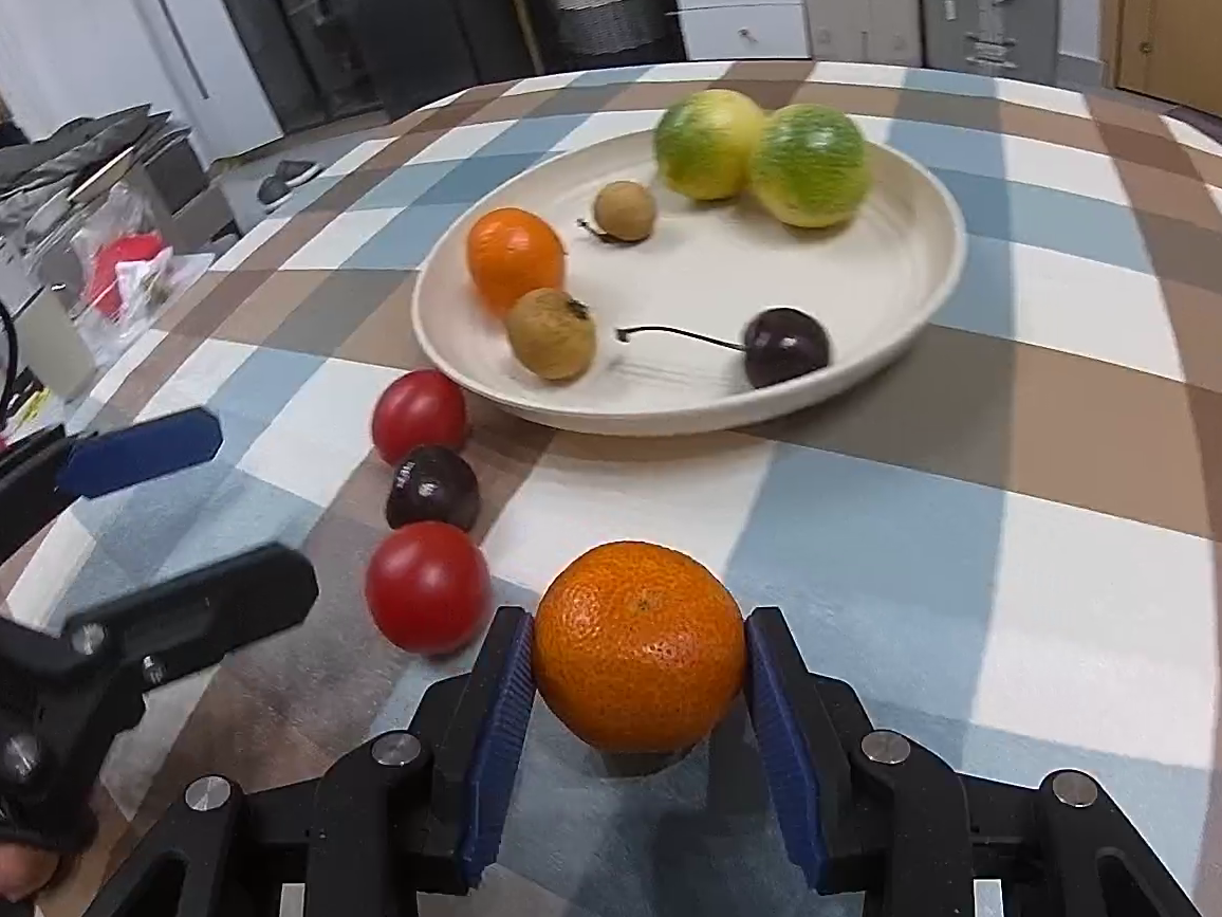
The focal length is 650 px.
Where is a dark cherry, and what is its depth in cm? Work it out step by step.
Pixel: (433, 489)
Edge pixels: (390, 486), (479, 490)
Apparent size = sqrt((479 - 390)^2 + (490 - 486)^2) = 89 px
Actual size: about 2.8 cm
Depth = focal length * actual size / apparent size = 650 * 2.8 / 89 = 20.4 cm
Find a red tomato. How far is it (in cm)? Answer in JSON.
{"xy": [428, 600], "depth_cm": 16.0}
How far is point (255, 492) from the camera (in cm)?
24.8
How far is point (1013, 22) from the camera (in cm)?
123.4
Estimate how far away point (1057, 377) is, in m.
0.199
